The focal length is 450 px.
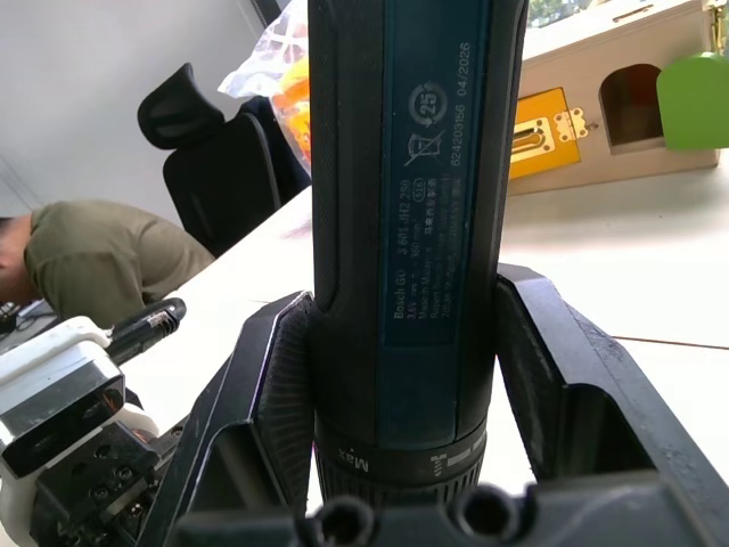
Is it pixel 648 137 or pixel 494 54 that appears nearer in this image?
pixel 494 54

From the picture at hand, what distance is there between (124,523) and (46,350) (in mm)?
71

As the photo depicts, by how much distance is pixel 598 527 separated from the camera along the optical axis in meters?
0.043

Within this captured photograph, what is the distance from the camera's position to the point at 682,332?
225 millimetres

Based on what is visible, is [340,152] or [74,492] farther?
[74,492]

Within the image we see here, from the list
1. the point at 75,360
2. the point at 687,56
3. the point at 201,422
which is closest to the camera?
the point at 201,422

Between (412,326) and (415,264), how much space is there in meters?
0.011

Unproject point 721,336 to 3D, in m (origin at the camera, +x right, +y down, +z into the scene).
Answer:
(0.174, 0.033, 0.214)

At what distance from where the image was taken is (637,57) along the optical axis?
296mm

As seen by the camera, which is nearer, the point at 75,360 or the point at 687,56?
the point at 75,360

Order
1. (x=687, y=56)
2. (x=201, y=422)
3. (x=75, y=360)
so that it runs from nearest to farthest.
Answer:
(x=201, y=422)
(x=75, y=360)
(x=687, y=56)

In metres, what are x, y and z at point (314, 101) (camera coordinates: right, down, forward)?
(-0.008, -0.027, 0.070)

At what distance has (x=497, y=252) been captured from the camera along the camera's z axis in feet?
0.254

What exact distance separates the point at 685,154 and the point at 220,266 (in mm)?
520

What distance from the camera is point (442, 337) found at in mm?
76

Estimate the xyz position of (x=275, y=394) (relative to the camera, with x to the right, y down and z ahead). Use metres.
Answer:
(-0.013, 0.019, 0.066)

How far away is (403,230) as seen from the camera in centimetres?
6.9

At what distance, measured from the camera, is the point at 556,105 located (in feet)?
1.112

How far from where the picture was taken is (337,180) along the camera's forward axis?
0.071 m

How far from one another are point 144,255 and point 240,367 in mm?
973

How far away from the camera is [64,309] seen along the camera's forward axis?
88.8cm

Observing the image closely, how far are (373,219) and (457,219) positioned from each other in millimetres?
13

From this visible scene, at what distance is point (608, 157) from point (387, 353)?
346 mm
